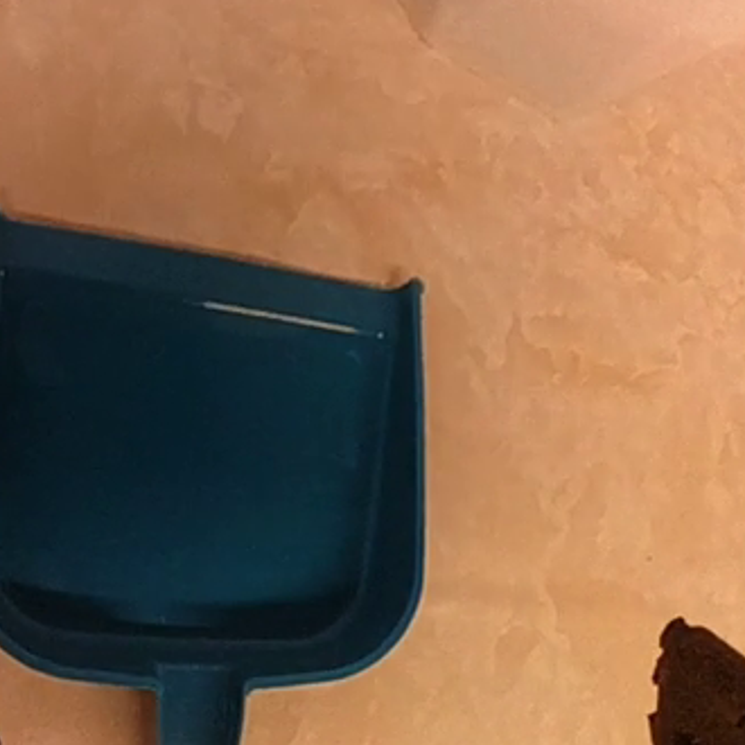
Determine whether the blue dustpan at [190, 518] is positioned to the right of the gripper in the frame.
Nope
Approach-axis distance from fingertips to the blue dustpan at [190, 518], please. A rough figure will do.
About 9 cm
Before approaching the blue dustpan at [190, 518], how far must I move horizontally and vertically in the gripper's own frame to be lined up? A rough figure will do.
3 cm to the left and 5 cm down
